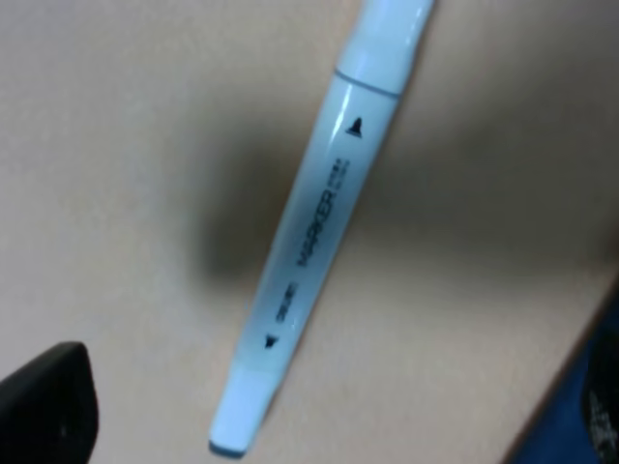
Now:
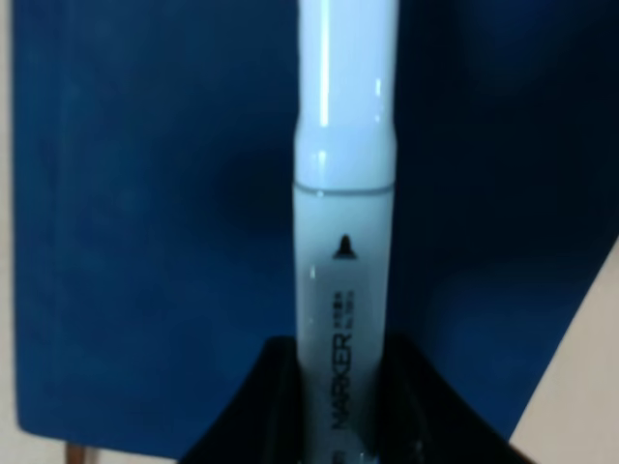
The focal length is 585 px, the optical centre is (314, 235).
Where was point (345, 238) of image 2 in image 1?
moved
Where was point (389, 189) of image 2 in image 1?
moved
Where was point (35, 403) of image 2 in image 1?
out of view
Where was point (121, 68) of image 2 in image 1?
out of view
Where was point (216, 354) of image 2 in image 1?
out of view
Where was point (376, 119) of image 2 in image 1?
moved
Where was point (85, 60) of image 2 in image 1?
out of view
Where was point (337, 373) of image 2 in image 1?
moved
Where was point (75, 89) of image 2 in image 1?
out of view
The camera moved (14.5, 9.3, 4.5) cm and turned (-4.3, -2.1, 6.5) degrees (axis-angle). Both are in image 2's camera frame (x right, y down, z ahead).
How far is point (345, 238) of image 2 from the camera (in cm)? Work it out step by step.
Same point in image 1: it moved, so can't triangulate
Depth ≈ 9.1 cm
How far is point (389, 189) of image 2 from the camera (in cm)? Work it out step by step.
Same point in image 1: it moved, so can't triangulate
Depth ≈ 9.1 cm
